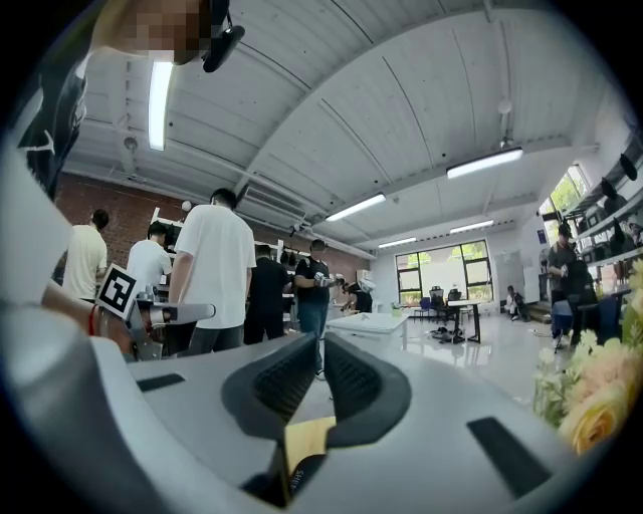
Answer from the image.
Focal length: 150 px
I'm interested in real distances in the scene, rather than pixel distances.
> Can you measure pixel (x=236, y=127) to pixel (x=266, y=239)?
The vector from pixel (x=236, y=127) to pixel (x=266, y=239) has a length of 2.22 metres.
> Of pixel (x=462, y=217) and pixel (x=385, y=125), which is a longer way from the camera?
Looking at pixel (x=462, y=217) and pixel (x=385, y=125), the one further back is pixel (x=462, y=217).
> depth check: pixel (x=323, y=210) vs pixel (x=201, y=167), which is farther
Of pixel (x=323, y=210) and pixel (x=201, y=167), the more remote from the camera is pixel (x=323, y=210).
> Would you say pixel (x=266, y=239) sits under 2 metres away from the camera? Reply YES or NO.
NO
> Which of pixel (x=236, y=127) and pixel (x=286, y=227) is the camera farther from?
Of pixel (x=236, y=127) and pixel (x=286, y=227), the one farther from the camera is pixel (x=286, y=227).
